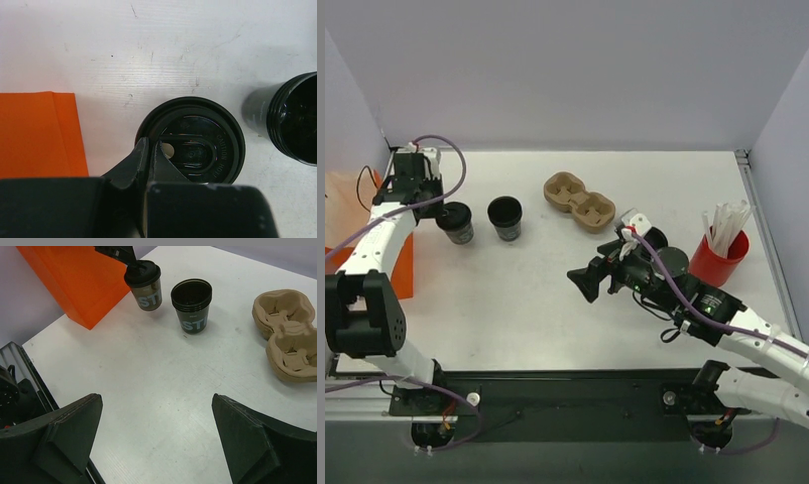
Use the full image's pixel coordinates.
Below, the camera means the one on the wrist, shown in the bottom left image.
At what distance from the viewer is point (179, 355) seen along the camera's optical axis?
0.475 m

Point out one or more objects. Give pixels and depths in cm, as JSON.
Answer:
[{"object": "takeout coffee cup", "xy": [144, 285], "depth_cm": 44.6}, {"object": "brown moulded-pulp cup carrier", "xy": [285, 335], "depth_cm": 37.4}]

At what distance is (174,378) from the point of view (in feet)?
1.463

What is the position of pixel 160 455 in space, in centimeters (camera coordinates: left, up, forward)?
(-0.5, -17.2, 36.7)

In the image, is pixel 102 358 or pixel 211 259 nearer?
pixel 102 358

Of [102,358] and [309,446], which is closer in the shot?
[309,446]

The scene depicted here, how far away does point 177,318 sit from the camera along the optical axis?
1.771 ft

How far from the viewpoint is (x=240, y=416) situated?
0.096m

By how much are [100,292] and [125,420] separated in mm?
367

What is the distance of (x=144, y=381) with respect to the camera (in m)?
0.458

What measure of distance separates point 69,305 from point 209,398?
0.435m

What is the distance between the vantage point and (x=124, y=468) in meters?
0.368

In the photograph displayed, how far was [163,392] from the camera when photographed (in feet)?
1.424

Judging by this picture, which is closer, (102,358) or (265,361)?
(265,361)

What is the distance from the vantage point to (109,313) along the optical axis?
61.3cm

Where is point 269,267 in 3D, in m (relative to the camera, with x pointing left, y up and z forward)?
(-0.330, 0.286, 0.569)

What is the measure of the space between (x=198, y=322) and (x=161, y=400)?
19.7cm

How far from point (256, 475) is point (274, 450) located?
2.1cm
